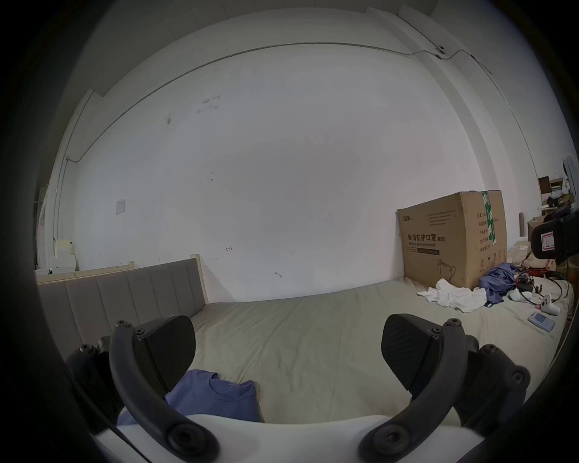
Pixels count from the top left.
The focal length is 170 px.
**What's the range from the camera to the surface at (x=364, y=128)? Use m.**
That's 1.118 m.

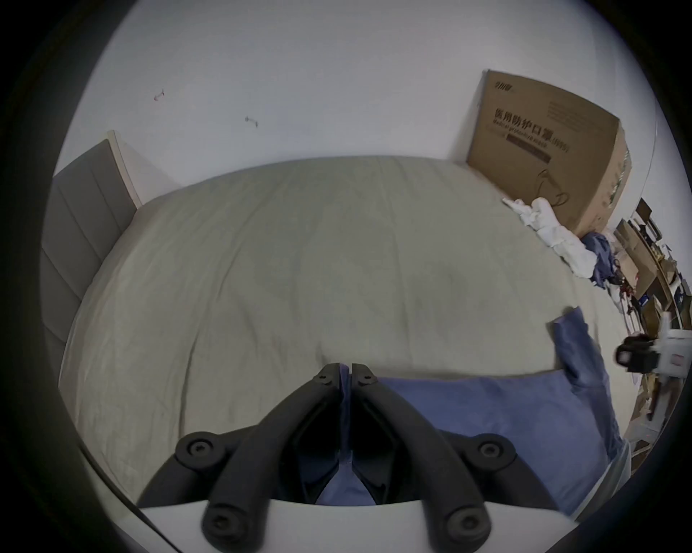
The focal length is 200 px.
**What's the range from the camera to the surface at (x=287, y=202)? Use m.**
That's 0.426 m.

